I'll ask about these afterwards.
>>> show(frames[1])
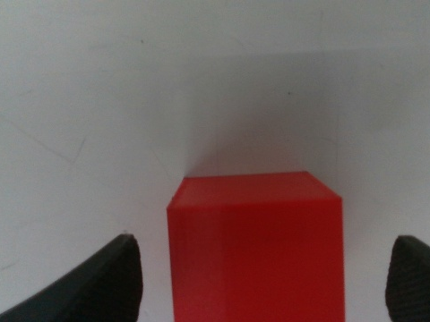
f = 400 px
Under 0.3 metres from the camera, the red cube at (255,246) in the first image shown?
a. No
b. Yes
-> b
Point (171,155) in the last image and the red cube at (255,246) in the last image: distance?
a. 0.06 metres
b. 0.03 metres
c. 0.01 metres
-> a
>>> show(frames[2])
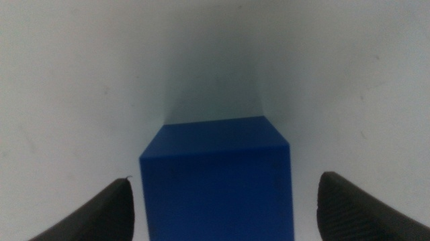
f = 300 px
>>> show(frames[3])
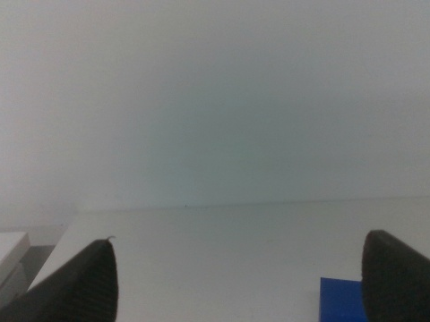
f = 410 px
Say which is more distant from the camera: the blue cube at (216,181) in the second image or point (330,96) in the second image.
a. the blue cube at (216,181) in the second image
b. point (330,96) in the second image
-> b
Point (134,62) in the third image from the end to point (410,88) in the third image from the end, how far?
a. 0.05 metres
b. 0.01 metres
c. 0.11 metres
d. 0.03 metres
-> c
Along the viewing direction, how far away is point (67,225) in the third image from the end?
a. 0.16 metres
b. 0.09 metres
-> a
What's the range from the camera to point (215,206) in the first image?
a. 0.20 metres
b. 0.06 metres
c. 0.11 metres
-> c
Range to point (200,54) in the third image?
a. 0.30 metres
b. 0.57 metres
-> b
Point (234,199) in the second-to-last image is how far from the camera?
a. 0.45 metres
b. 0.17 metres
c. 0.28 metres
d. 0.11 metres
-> d
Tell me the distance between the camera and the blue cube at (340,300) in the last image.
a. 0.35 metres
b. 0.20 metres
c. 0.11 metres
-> a
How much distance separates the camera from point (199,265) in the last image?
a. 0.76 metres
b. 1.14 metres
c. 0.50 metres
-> c
